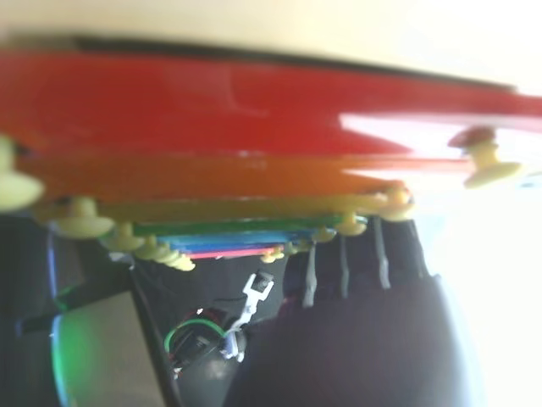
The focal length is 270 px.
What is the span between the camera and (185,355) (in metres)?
0.51
